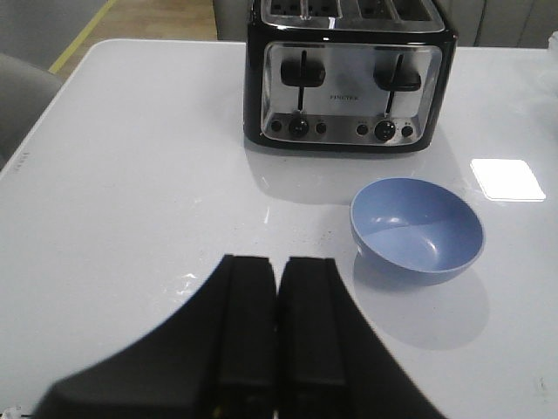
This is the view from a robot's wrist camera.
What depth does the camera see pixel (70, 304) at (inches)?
16.7 in

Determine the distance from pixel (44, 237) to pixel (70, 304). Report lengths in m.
0.103 m

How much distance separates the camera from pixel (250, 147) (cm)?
61.9 cm

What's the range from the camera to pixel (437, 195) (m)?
0.486 m

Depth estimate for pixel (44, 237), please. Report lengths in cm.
48.5 cm

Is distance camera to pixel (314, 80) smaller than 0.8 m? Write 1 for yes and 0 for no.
1

